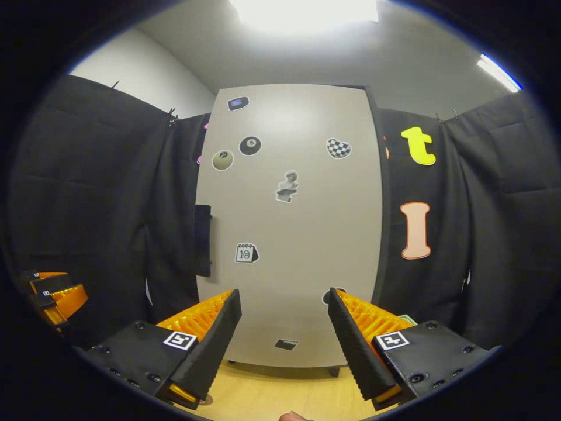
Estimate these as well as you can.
**How far does the camera sit from pixel <404, 271> in cm?**
69.2

**How far does the camera sit from pixel <343, 144> in cm?**
30.4

**How far does the camera sit from pixel <378, 276> in cm?**
27.6

